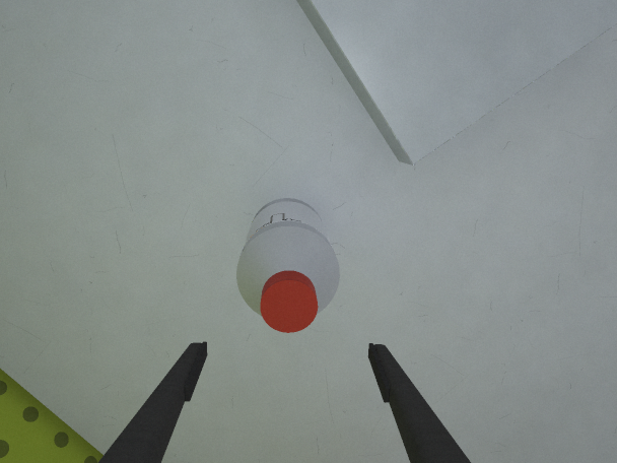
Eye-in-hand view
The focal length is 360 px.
Of the two, pixel (43, 401) and the bottle seen at (287, 265), which one is farther back?
pixel (43, 401)
Of the two, pixel (283, 247) and pixel (271, 365), which one is farther back?
pixel (271, 365)
Estimate how far from the lens pixel (596, 241) is. In mm, please. Just the number.
336
the depth at pixel (573, 400), in mm? Just the number.
383
what depth is pixel (341, 303) at
In mm, please. Just the number.
337
How far away from the viewer does pixel (409, 285) sit, in mm? Just the number.
336
How far would I have to move to get from pixel (573, 400) to the bottle seen at (287, 265) in a straight line, in mm? Just the number.
368
